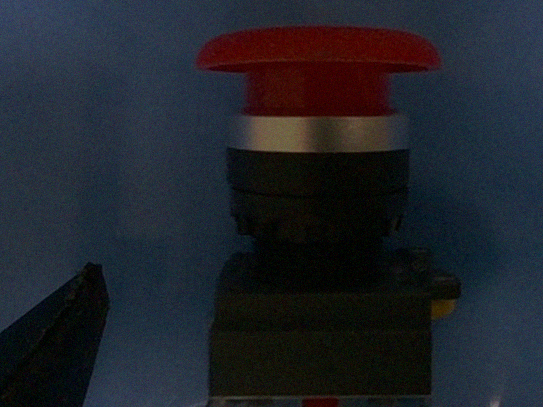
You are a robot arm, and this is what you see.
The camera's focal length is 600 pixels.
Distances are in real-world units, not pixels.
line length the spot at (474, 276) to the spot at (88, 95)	3 inches
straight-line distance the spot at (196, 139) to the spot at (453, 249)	2 inches
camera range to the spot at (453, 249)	5 inches
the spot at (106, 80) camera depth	5 inches
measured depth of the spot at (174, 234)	5 inches
